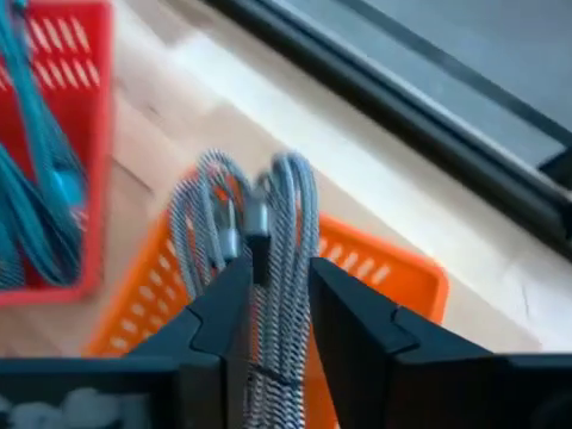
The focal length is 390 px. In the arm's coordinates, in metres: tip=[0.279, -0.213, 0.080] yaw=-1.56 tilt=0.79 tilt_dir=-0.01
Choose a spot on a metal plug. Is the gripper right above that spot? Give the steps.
Metal plug: pixel (255, 221)
Spot straight below the gripper: (283, 287)
Offset right in the picture ≈ -0.009 m
Offset up in the picture ≈ 0.021 m
Picture right, in the arm's axes = (cos(yaw), sin(yaw)) = (cos(-1.56), sin(-1.56)) = (0.011, -1.000)
Picture up, in the arm's axes = (-sin(yaw), cos(yaw)) = (1.000, 0.011)
Move = offset right × picture right + offset up × picture up = -0.009 × (0.011, -1.000) + 0.021 × (1.000, 0.011) = (0.021, 0.009) m
Target = tip + move = (0.279, -0.213) + (0.021, 0.009) = (0.300, -0.204) m
Distance to move = √(0.021² + 0.009²) = 0.023 m
Lined up (within 0.02 m)? 0.023 ≥ 0.02, so no
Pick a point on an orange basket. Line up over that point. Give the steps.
Orange basket: pixel (395, 280)
Spot straight below the gripper: (283, 287)
Offset right in the picture ≈ 0.049 m
Offset up in the picture ≈ 0.011 m
Picture right, in the arm's axes = (cos(yaw), sin(yaw)) = (cos(-1.56), sin(-1.56)) = (0.011, -1.000)
Picture up, in the arm's axes = (-sin(yaw), cos(yaw)) = (1.000, 0.011)
Move = offset right × picture right + offset up × picture up = 0.049 × (0.011, -1.000) + 0.011 × (1.000, 0.011) = (0.012, -0.049) m
Target = tip + move = (0.279, -0.213) + (0.012, -0.049) = (0.291, -0.262) m
Distance to move = √(0.012² + (-0.049)²) = 0.050 m
Lined up before moving (within 0.02 m)? 0.050 ≥ 0.02, so no
